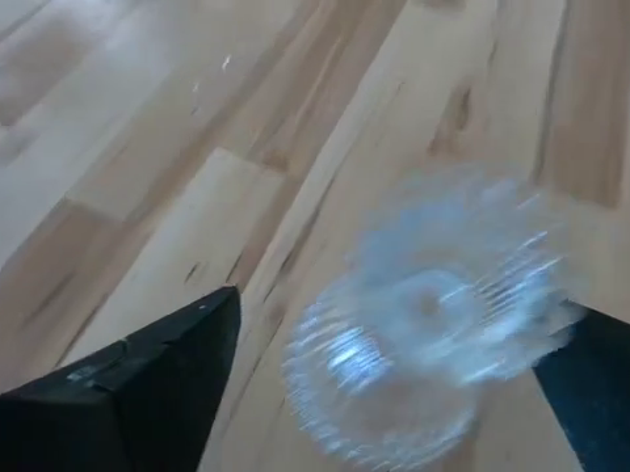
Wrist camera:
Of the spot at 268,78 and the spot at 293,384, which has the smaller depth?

spot at 293,384

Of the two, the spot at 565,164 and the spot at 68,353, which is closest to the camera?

spot at 68,353

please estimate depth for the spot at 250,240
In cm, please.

17.6

